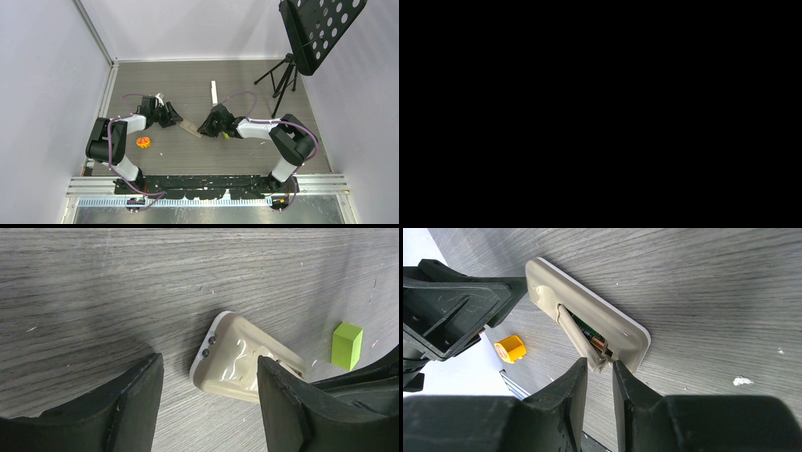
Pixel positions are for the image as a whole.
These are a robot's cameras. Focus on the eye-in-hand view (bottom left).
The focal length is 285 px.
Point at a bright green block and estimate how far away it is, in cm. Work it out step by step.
Pixel: (347, 345)
Endpoints: (343, 369), (348, 323)
Apparent span = √((348 - 343)² + (369 - 323)²) = 46 px
True span ≈ 5.5 cm
Depth = focal length · true span / apparent span = 285 · 5.5 / 46 = 34.1 cm
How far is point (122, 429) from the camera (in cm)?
8.4
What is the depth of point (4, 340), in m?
0.099
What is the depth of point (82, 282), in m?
0.112
